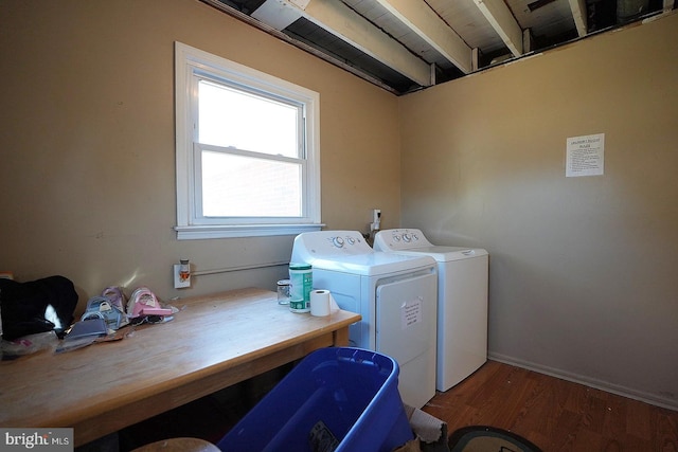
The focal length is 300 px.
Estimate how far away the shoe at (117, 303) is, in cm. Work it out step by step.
Edges: (107, 287), (127, 322)
Real size across the view ~ 17.3 cm
Size in the image = sqrt((127 - 107)**2 + (322 - 287)**2) = 40 px
Distance from the camera = focal length * real size / size in the image = 300 * 17.3 / 40 = 129.8 cm
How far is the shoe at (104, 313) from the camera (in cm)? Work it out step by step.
Edges: (86, 306), (125, 318)
Real size across the view ~ 15.9 cm
Size in the image = sqrt((125 - 86)**2 + (318 - 306)**2) = 41 px
Distance from the camera = focal length * real size / size in the image = 300 * 15.9 / 41 = 116.3 cm
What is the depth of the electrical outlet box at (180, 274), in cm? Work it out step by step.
Edges: (181, 263), (181, 288)
Real size across the view ~ 13.1 cm
Size in the image = 288 - 263 = 25 px
Distance from the camera = focal length * real size / size in the image = 300 * 13.1 / 25 = 157.2 cm
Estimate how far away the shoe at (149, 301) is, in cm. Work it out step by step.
Edges: (126, 313), (172, 309)
Real size across the view ~ 18.8 cm
Size in the image = sqrt((172 - 126)**2 + (313 - 309)**2) = 46 px
Distance from the camera = focal length * real size / size in the image = 300 * 18.8 / 46 = 122.6 cm
